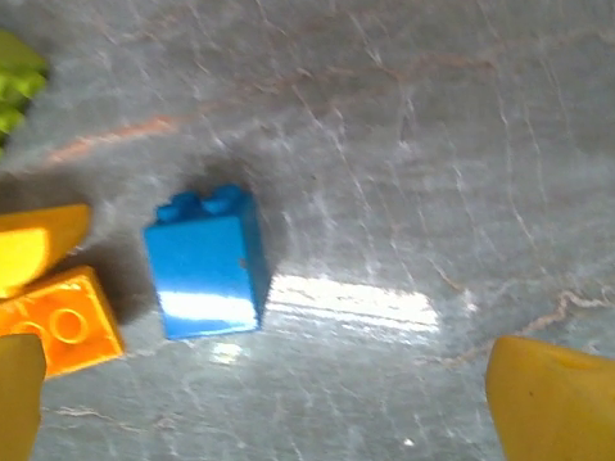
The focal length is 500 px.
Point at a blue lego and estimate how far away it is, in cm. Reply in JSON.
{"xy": [207, 279], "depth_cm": 15.7}
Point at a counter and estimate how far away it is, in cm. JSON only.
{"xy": [428, 60], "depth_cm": 16.8}
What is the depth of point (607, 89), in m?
0.163
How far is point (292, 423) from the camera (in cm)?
19.8
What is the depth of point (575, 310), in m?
0.177
